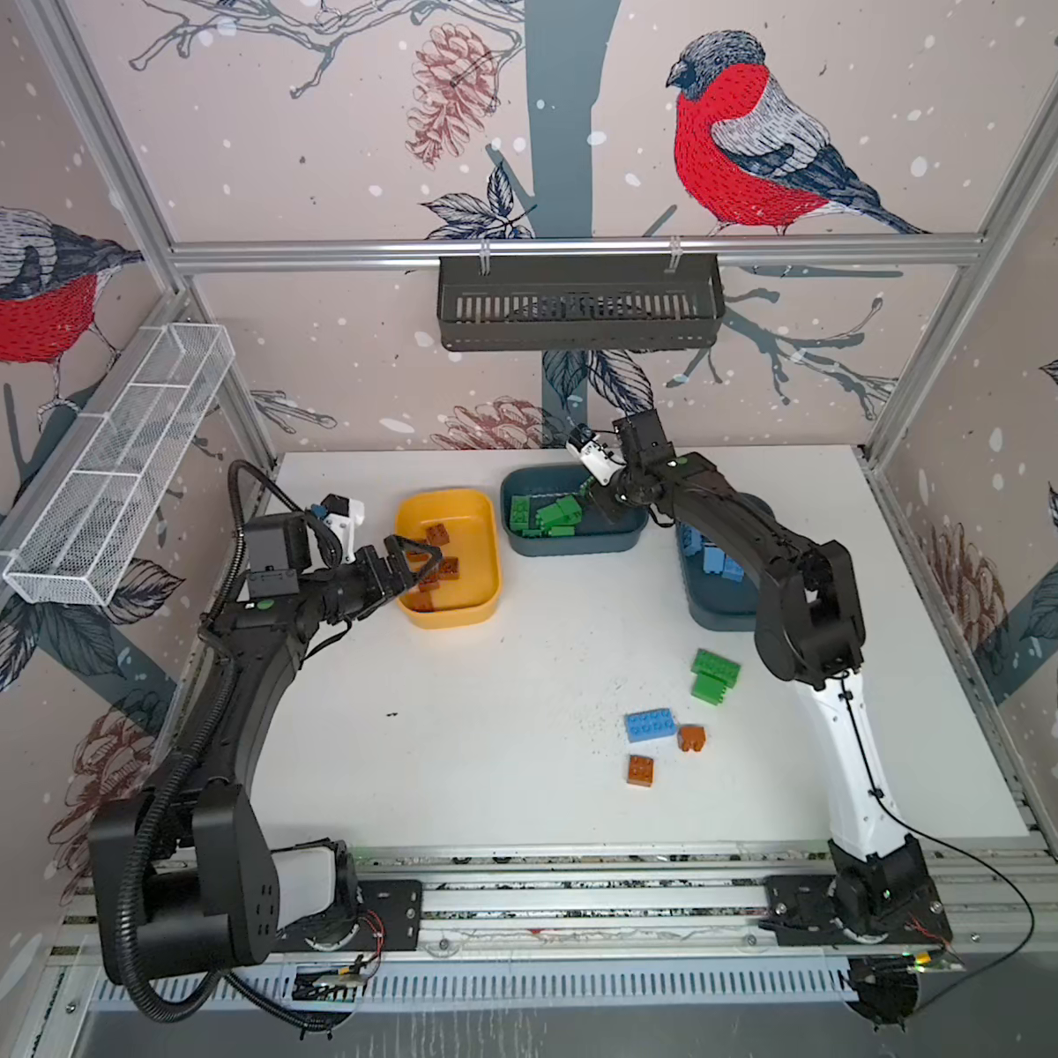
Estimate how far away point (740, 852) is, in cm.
80.9
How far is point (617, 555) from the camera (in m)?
1.09
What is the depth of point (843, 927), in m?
0.72
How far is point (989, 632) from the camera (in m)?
0.97
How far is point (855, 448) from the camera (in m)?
1.28
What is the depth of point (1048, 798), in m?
0.86
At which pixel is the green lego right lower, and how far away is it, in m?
(707, 689), 0.926 m
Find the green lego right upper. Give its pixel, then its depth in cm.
(714, 666), 94.2 cm
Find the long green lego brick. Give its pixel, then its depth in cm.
(520, 504), 114.4 cm
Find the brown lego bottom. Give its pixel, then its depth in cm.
(641, 770), 84.0 cm
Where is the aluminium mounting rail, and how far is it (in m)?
(578, 906), 0.763 m
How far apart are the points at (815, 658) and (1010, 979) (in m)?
0.43
